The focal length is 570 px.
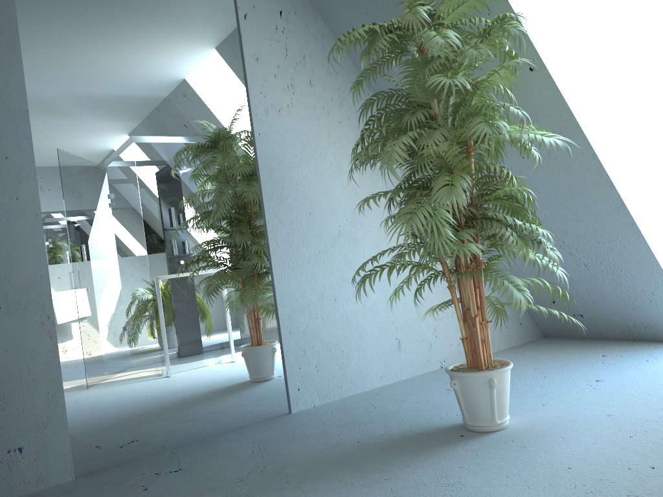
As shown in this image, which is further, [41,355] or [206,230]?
[206,230]

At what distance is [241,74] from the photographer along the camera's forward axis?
124 inches

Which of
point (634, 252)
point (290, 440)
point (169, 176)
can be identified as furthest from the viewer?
point (634, 252)

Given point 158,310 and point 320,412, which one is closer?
point 158,310

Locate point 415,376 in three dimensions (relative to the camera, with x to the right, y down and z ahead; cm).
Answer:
(53, 81, 362)

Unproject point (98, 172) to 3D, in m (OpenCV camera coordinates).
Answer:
(-1.09, -0.36, 2.69)

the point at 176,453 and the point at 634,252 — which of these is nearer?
the point at 176,453

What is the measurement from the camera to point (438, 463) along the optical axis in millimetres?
2118

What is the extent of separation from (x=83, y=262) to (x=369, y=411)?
5.14 feet

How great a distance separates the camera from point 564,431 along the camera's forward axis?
226cm

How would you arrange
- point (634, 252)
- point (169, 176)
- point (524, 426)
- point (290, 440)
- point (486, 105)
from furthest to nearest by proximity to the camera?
point (634, 252), point (169, 176), point (290, 440), point (524, 426), point (486, 105)

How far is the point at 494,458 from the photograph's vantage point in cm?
209

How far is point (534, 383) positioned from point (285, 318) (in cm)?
138

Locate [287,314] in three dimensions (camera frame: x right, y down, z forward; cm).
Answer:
(-24, 36, 316)

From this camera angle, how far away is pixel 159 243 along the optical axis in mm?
2819

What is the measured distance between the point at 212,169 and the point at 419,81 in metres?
1.21

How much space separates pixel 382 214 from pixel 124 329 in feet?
5.53

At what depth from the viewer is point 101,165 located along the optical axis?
8.87 ft

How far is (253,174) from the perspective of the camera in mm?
3142

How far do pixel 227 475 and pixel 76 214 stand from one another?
1341mm

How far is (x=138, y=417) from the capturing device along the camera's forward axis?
2689 millimetres

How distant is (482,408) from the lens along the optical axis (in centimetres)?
236

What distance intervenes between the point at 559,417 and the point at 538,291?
172 cm
